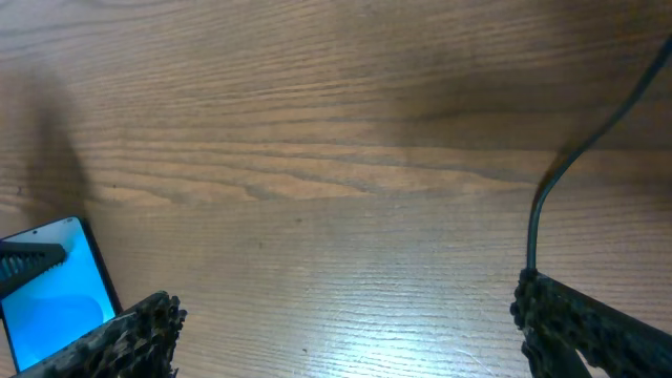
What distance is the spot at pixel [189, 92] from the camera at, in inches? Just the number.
12.3

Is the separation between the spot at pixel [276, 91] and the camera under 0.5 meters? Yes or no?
yes

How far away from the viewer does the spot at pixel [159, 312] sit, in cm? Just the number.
8.5

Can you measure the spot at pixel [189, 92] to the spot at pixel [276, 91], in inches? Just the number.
3.6

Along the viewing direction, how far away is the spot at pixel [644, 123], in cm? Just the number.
19.4

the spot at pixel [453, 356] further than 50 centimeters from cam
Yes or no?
no

